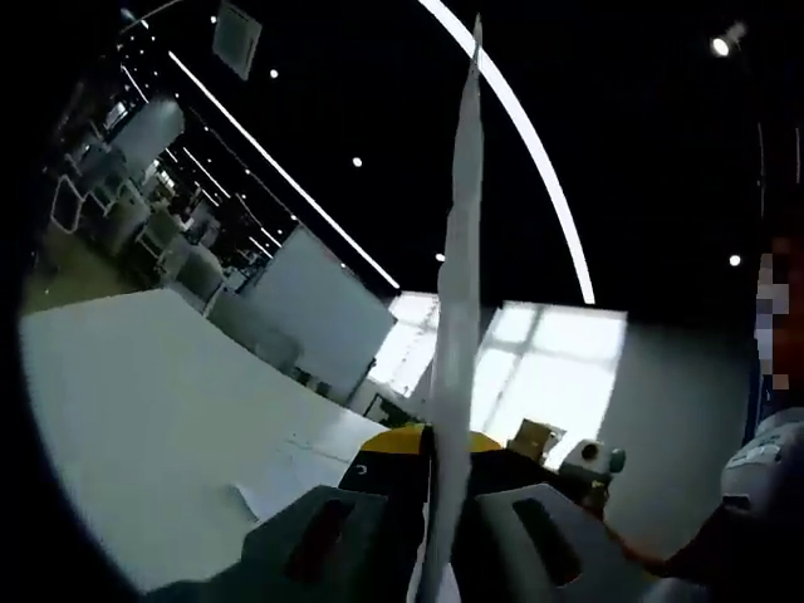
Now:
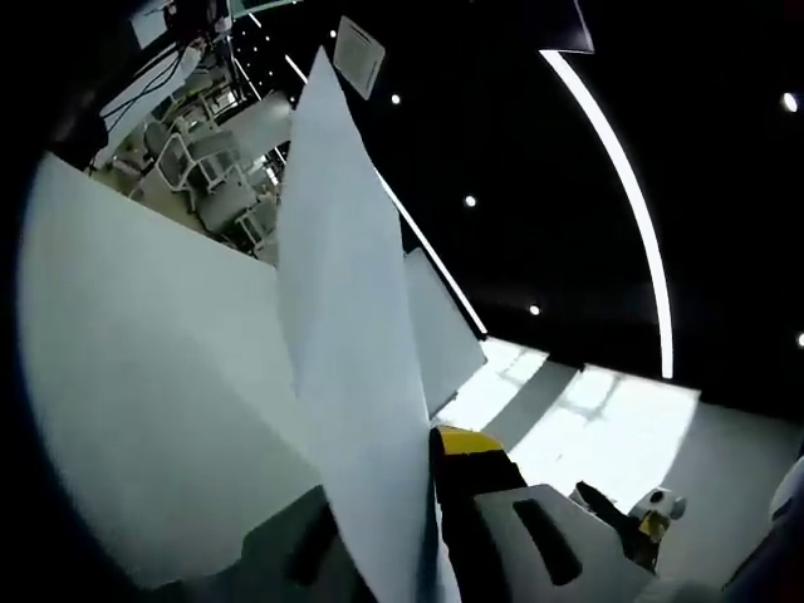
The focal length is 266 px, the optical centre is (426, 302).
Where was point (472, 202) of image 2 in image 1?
[359, 163]
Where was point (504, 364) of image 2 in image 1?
[422, 316]
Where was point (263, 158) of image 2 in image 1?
[155, 163]
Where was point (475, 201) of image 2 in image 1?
[361, 161]
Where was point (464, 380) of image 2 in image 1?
[378, 344]
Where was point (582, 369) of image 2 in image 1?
[501, 307]
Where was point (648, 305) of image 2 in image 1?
[558, 242]
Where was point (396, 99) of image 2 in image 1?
[274, 74]
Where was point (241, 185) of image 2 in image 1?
[134, 202]
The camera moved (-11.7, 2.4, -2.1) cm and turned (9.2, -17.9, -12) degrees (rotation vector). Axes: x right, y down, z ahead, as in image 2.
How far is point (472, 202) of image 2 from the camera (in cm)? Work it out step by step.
Same point in image 1: (359, 163)
Lens distortion: too large to triangulate
Depth ≈ 301.2 cm
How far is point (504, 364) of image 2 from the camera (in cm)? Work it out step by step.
Same point in image 1: (422, 316)
Lens distortion: small
Corrected for the turn = (422, 316) rotated by (-9.2, 17.9, 12) degrees = (500, 369)
Shift in y = 369 − 364 = 5 px, too small to triangulate
Depth ≈ 416.8 cm
